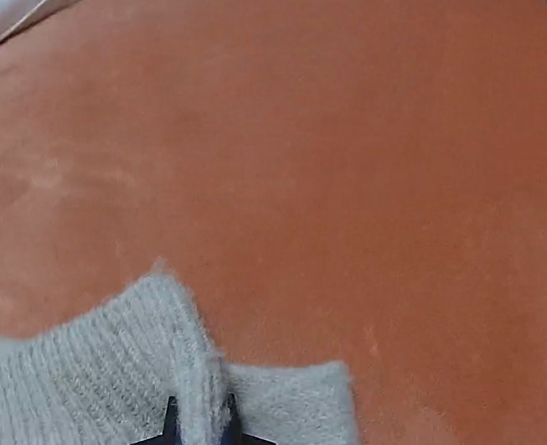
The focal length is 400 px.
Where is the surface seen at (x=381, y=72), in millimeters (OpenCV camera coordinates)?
(83, -115, 281)

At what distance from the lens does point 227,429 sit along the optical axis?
90 mm

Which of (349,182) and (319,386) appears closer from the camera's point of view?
(319,386)

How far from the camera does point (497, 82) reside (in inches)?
11.01

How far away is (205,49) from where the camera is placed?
33.3cm

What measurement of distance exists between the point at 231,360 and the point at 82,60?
0.374 metres

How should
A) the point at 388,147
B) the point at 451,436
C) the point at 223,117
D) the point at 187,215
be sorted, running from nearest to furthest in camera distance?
the point at 451,436
the point at 187,215
the point at 388,147
the point at 223,117

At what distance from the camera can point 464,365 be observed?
129mm

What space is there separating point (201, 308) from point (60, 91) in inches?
11.31

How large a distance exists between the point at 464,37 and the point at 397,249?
315 mm

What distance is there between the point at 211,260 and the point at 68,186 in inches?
4.43

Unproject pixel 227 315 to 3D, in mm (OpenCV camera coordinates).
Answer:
(-17, 35, 148)

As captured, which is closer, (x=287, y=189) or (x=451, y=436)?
(x=451, y=436)

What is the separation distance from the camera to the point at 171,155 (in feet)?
0.729

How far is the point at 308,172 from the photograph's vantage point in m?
0.202

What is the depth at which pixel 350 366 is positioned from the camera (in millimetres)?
131

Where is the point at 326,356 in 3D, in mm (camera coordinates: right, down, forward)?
(20, 46, 134)

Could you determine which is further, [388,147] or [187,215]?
[388,147]

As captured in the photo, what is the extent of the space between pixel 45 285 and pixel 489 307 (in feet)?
0.646

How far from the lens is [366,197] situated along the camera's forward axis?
18.8 centimetres

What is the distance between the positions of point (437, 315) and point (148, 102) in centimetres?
23.3

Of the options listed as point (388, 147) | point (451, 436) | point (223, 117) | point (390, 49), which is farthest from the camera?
point (390, 49)

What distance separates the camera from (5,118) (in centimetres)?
30.7
